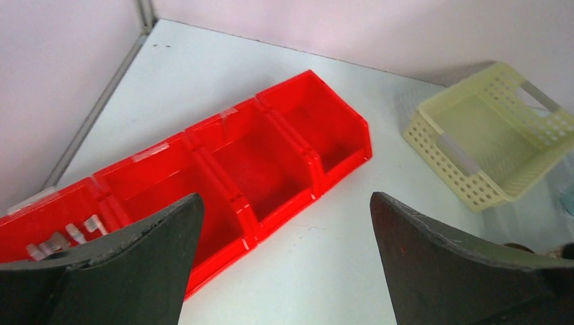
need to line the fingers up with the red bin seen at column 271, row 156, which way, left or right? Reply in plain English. Pretty sure it's left.
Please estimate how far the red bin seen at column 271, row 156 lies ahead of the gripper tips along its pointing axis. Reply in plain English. About 9.4 inches along the axis.
